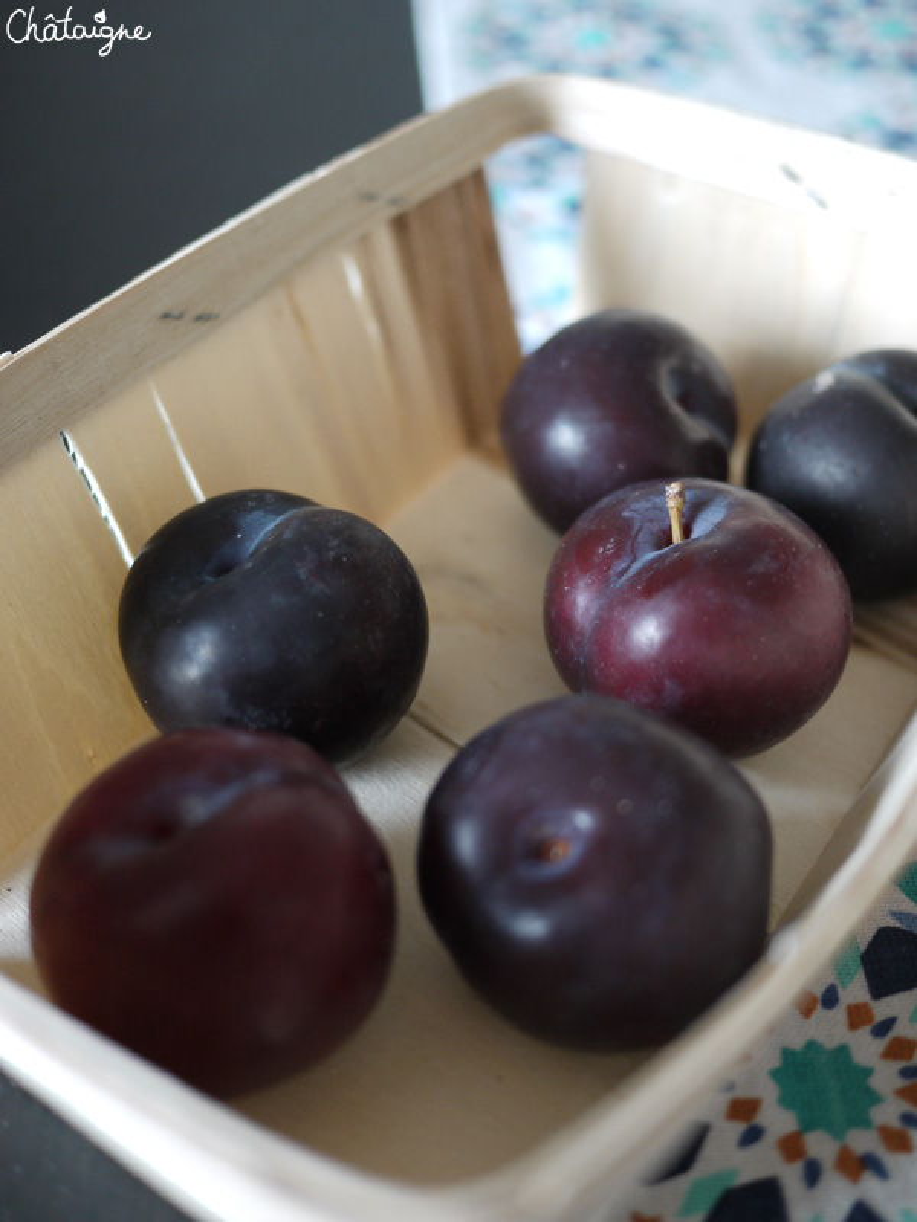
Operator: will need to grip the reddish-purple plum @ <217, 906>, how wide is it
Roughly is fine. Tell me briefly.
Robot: The estimated width of the reddish-purple plum @ <217, 906> is 5 cm.
